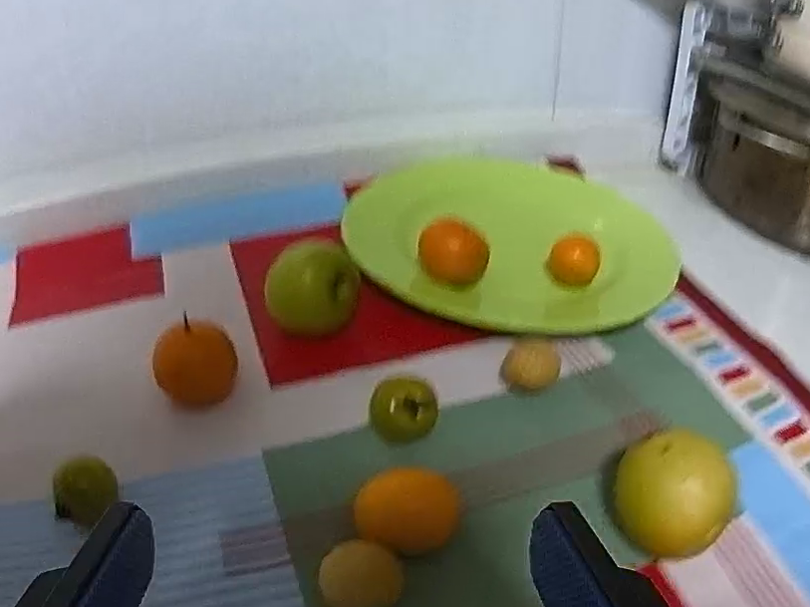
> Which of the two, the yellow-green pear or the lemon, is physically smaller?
the lemon
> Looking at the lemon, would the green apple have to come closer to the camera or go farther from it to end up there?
closer
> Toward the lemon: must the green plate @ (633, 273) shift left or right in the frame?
left
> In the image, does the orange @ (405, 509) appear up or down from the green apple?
down
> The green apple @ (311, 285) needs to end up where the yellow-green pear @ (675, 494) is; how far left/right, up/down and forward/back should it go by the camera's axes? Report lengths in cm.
13.1 centimetres right, 8.0 centimetres down, 11.5 centimetres back
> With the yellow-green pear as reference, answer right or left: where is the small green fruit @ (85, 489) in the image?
left
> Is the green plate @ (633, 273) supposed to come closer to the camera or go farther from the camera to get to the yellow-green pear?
closer
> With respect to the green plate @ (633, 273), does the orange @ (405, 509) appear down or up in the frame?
down
